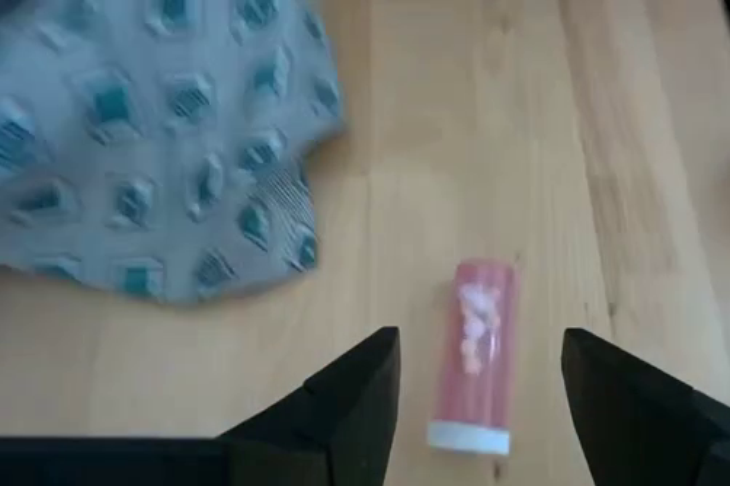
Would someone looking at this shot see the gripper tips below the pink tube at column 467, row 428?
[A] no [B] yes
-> A
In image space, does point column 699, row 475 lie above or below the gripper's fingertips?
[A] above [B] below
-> B
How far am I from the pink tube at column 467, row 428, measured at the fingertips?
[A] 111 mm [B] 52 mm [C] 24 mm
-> B
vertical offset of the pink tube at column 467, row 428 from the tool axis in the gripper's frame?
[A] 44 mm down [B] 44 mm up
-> A
